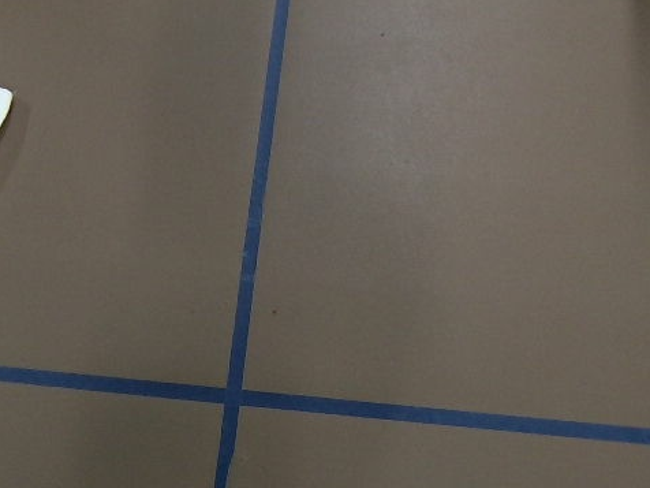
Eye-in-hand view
Q1. Determine whether pixel (x=81, y=239) is located at a distance greater than 20 cm from the camera.
A1. yep

Q2. What's the depth to pixel (x=41, y=327)?
A2. 41.3 cm

Q3. Would you say pixel (x=129, y=425) sits under 70 cm away from the camera?
A3. yep

Q4. Where along the depth axis is pixel (x=81, y=440), counting from the camera?
A4. 39.7 cm

Q5. From where this photo was taken, how far away is pixel (x=34, y=119)?
A5. 44.6 cm

Q6. Find the real distance, not the image one, between pixel (x=129, y=425) and pixel (x=70, y=485).
A6. 5.1 cm

Q7. Report the depth value at pixel (x=212, y=215).
A7. 43.1 cm

Q8. Could you work out the distance between pixel (x=81, y=440) and pixel (x=41, y=327)?
A8. 7.9 cm

